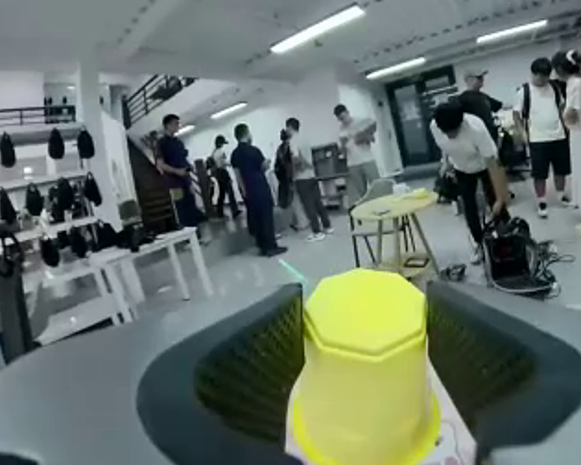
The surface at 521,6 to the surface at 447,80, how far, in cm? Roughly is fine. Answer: It comes to 201 centimetres.
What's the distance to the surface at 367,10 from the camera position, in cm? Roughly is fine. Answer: The surface at 367,10 sits about 270 centimetres away.
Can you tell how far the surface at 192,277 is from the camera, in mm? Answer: Approximately 3517 millimetres.
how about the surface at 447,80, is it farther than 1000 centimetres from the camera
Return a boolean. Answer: False
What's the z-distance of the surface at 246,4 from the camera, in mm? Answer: Roughly 2390 millimetres from the viewpoint.
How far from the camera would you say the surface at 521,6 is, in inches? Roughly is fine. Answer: I'd say 96 inches.
